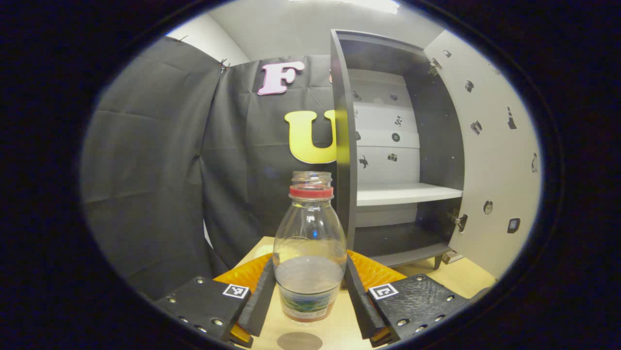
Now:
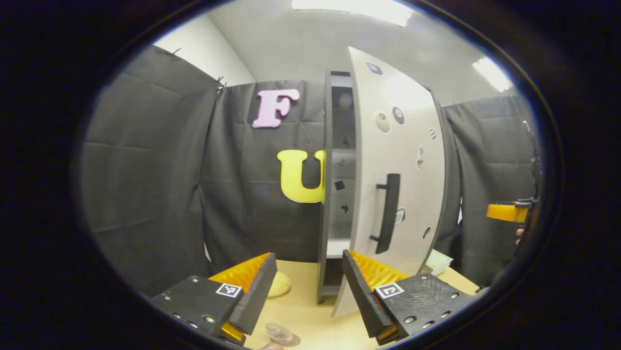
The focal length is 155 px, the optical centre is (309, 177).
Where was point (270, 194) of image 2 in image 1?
[277, 157]
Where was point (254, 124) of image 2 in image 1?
[259, 92]
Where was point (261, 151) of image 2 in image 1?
[267, 116]
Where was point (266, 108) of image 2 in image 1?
[271, 78]
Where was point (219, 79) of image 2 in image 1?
[222, 61]
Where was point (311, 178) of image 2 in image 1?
[322, 137]
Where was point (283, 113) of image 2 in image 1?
[289, 80]
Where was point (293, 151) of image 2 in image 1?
[302, 112]
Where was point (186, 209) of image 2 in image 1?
[184, 180]
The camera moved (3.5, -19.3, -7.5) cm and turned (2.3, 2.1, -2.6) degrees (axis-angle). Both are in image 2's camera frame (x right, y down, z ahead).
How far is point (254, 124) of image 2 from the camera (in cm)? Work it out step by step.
Match in image 1: (259, 92)
Lens distortion: too large to triangulate
Estimated depth ≈ 85.0 cm
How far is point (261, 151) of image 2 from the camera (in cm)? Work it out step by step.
Match in image 1: (267, 116)
Lens distortion: too large to triangulate
Estimated depth ≈ 83.0 cm
